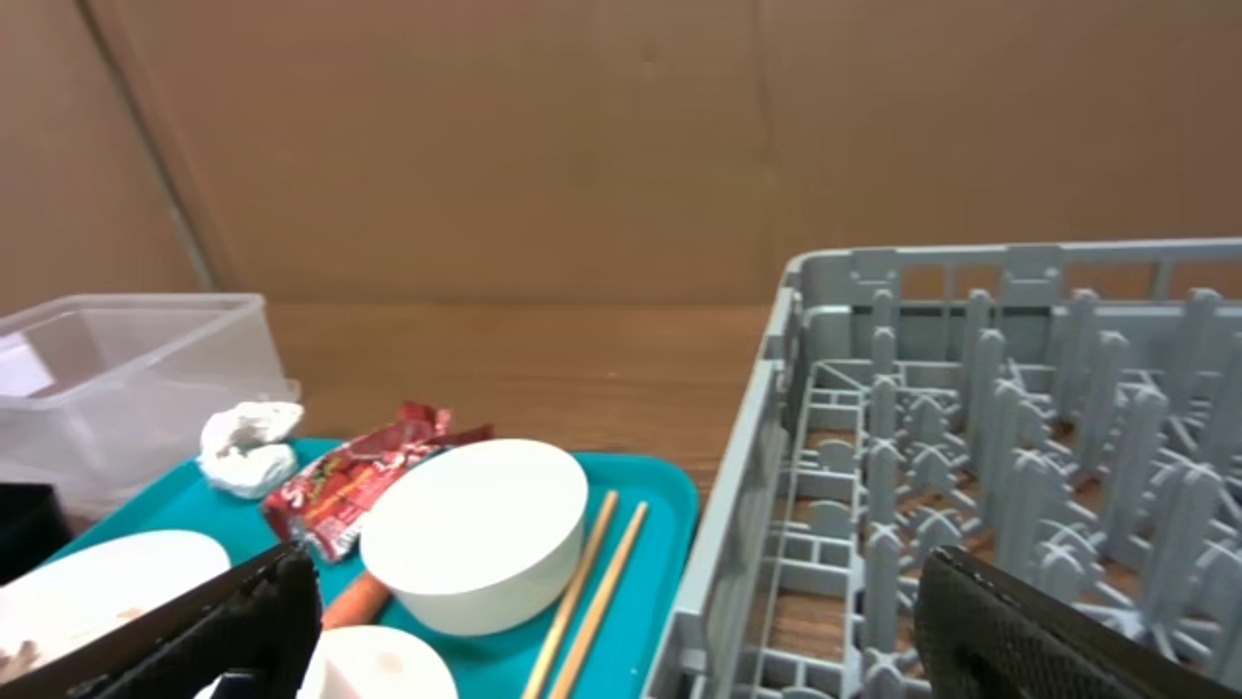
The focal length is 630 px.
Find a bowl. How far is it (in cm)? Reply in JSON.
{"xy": [472, 527], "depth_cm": 33.6}
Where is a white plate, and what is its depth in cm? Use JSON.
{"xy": [92, 591], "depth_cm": 38.1}
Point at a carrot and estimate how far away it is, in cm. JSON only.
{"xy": [356, 608], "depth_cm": 32.2}
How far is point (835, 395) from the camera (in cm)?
43.4
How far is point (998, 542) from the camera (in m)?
0.283
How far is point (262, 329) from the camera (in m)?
0.555
